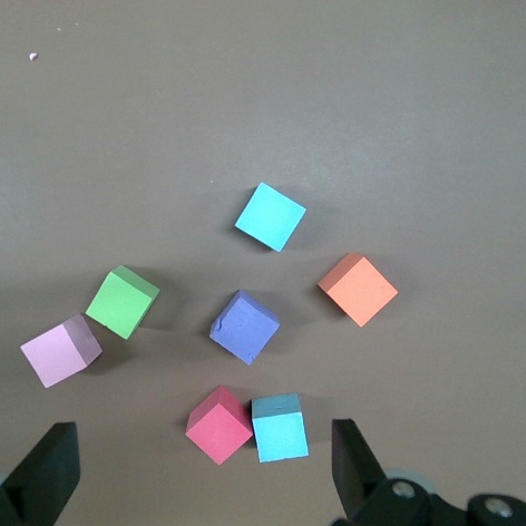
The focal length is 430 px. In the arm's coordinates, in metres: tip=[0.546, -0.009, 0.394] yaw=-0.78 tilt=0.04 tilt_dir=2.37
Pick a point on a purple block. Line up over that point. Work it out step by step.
Purple block: pixel (245, 325)
Where the gripper would land: (234, 279)
Offset right in the picture ≈ 0.015 m
Offset up in the picture ≈ -0.047 m
Picture right, in the arm's axes = (cos(yaw), sin(yaw)) = (cos(-0.78), sin(-0.78)) = (0.711, -0.703)
Picture up, in the arm's axes = (-sin(yaw), cos(yaw)) = (0.703, 0.711)
Move = offset right × picture right + offset up × picture up = 0.015 × (0.711, -0.703) + (-0.047) × (0.703, 0.711) = (-0.022, -0.044) m
New position = tip + move = (0.546, -0.009) + (-0.022, -0.044) = (0.524, -0.053) m
Length of the move = √((-0.022)² + (-0.044)²) = 0.049 m
Already lined up (within 0.02 m)? 0.049 ≥ 0.02, so no
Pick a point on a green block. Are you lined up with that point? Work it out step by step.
Green block: pixel (122, 303)
Where the gripper would land: (234, 279)
Offset right in the picture ≈ -0.130 m
Offset up in the picture ≈ -0.018 m
Picture right, in the arm's axes = (cos(yaw), sin(yaw)) = (cos(-0.78), sin(-0.78)) = (0.711, -0.703)
Picture up, in the arm's axes = (-sin(yaw), cos(yaw)) = (0.703, 0.711)
Move = offset right × picture right + offset up × picture up = -0.130 × (0.711, -0.703) + (-0.018) × (0.703, 0.711) = (-0.105, 0.079) m
New position = tip + move = (0.546, -0.009) + (-0.105, 0.079) = (0.441, 0.070) m
Length of the move = √((-0.105)² + 0.079²) = 0.131 m
Lined up (within 0.02 m)? 0.131 ≥ 0.02, so no
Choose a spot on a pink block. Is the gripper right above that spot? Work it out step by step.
Pink block: pixel (67, 348)
Where the gripper would land: (234, 279)
Offset right in the picture ≈ -0.198 m
Offset up in the picture ≈ -0.072 m
Picture right, in the arm's axes = (cos(yaw), sin(yaw)) = (cos(-0.78), sin(-0.78)) = (0.711, -0.703)
Picture up, in the arm's axes = (-sin(yaw), cos(yaw)) = (0.703, 0.711)
Move = offset right × picture right + offset up × picture up = -0.198 × (0.711, -0.703) + (-0.072) × (0.703, 0.711) = (-0.191, 0.088) m
New position = tip + move = (0.546, -0.009) + (-0.191, 0.088) = (0.355, 0.079) m
Length of the move = √((-0.191)² + 0.088²) = 0.210 m
Lined up (within 0.02 m)? 0.210 ≥ 0.02, so no
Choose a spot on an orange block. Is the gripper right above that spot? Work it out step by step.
Orange block: pixel (354, 283)
Where the gripper would land: (234, 279)
Offset right in the picture ≈ 0.141 m
Offset up in the picture ≈ 0.001 m
Picture right, in the arm's axes = (cos(yaw), sin(yaw)) = (cos(-0.78), sin(-0.78)) = (0.711, -0.703)
Picture up, in the arm's axes = (-sin(yaw), cos(yaw)) = (0.703, 0.711)
Move = offset right × picture right + offset up × picture up = 0.141 × (0.711, -0.703) + 0.001 × (0.703, 0.711) = (0.101, -0.098) m
New position = tip + move = (0.546, -0.009) + (0.101, -0.098) = (0.647, -0.107) m
Length of the move = √(0.101² + (-0.098)²) = 0.141 m
Lined up (within 0.02 m)? 0.141 ≥ 0.02, so no
